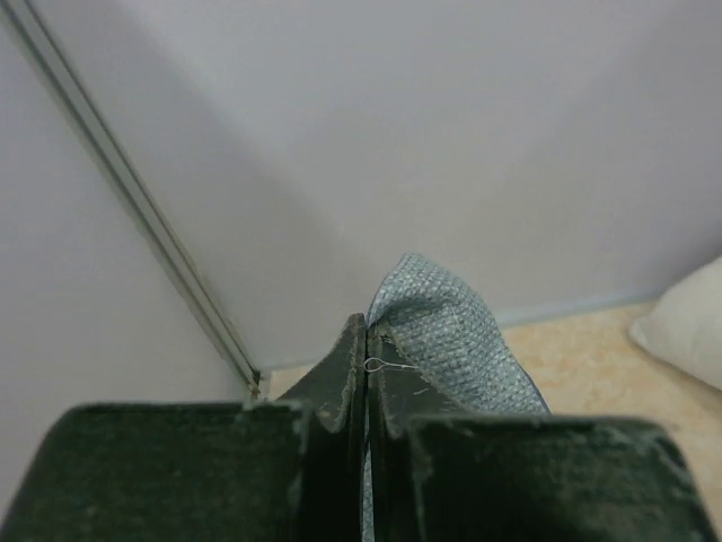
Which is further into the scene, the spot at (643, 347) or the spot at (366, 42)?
the spot at (643, 347)
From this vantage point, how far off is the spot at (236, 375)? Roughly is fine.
838 mm
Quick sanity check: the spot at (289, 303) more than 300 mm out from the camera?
yes
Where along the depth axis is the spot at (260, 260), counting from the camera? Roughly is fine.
714 mm
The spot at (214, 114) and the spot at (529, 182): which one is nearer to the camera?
the spot at (214, 114)
